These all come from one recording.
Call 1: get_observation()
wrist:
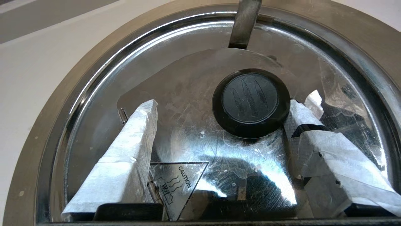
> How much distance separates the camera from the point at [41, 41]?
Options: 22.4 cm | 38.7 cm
22.4 cm
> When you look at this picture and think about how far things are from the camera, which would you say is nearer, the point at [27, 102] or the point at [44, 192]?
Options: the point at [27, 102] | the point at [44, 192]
the point at [44, 192]
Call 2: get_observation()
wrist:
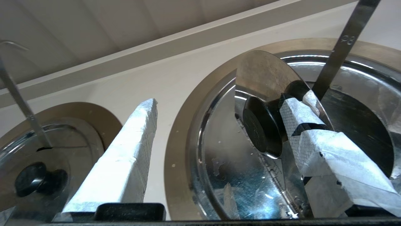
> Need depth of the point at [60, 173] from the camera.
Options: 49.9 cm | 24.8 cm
24.8 cm
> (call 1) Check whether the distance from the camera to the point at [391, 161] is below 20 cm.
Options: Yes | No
Yes
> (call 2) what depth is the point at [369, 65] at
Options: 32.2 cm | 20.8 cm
20.8 cm
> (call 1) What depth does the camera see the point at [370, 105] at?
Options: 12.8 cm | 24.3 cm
12.8 cm
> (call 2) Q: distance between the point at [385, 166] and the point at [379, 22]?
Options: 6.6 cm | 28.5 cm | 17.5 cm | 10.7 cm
17.5 cm
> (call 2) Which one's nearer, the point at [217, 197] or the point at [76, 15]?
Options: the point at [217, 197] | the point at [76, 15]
the point at [217, 197]
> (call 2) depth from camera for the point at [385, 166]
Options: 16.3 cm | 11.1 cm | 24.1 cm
16.3 cm
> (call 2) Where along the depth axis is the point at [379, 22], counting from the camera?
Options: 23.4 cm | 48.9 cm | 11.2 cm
23.4 cm
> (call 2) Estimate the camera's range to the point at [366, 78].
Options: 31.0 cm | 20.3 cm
20.3 cm
